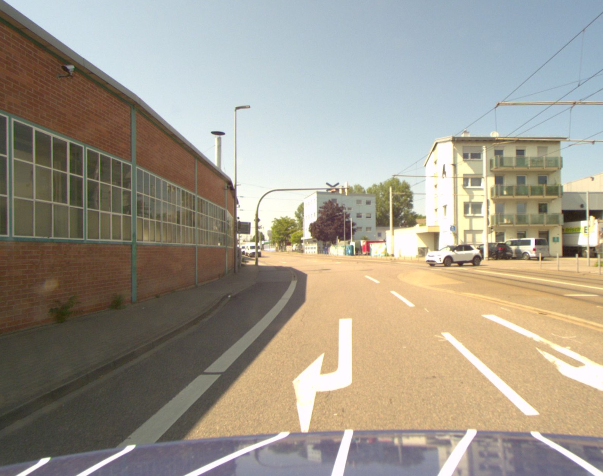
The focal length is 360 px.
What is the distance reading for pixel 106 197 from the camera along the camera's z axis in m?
10.2

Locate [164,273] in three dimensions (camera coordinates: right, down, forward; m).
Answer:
(-4.06, 1.10, 11.83)

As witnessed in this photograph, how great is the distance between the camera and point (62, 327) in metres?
7.50

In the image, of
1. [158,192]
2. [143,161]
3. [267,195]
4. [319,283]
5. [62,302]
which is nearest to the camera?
[62,302]

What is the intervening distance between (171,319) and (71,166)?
12.3 ft

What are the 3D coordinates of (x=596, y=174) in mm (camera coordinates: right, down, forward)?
(30658, -6617, 33912)

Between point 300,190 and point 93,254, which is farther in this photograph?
point 300,190

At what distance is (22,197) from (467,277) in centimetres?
1577

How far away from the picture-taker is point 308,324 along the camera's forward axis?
7.92 metres

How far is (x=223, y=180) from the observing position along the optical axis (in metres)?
19.3

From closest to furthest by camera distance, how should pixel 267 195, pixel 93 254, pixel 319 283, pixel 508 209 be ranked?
1. pixel 93 254
2. pixel 319 283
3. pixel 267 195
4. pixel 508 209

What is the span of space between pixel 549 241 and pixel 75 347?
128 ft

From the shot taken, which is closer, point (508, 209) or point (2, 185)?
point (2, 185)

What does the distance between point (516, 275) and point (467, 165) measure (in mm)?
20269

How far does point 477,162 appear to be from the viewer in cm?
3395

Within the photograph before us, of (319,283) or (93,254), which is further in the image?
(319,283)

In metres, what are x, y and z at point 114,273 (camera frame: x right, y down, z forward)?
(-4.26, 0.84, 9.15)

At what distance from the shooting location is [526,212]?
33.7m

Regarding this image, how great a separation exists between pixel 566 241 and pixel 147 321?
40.3 metres

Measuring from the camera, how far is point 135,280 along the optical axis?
10.0 m

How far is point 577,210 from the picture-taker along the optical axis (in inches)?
1464

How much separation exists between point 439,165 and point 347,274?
955 inches

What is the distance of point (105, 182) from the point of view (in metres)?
10.2
